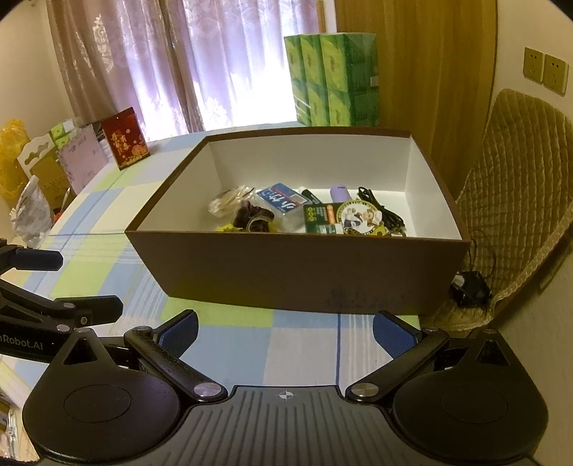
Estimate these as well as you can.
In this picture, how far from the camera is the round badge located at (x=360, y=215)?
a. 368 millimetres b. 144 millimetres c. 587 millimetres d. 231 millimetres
a.
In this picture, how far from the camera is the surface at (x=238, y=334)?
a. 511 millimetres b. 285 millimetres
b.
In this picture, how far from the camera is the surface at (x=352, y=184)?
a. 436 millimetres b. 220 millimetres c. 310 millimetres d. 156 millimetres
a.
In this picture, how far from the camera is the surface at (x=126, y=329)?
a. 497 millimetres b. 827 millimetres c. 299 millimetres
c.
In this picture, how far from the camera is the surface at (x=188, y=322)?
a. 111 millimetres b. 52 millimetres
a.
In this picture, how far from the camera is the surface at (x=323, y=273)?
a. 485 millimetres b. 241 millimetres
b.
